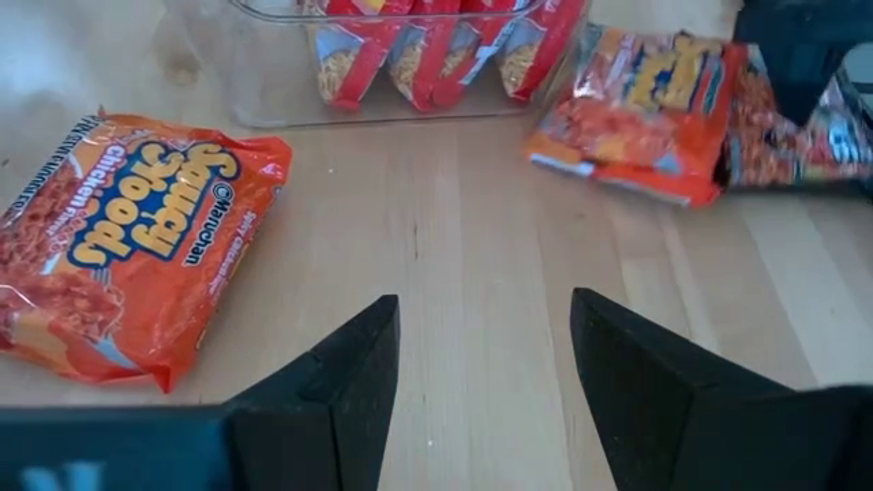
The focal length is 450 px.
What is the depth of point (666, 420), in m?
0.067
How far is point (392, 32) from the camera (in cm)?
26.3
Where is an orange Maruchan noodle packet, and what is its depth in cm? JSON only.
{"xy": [131, 220], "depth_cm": 21.9}
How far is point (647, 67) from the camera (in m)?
0.302
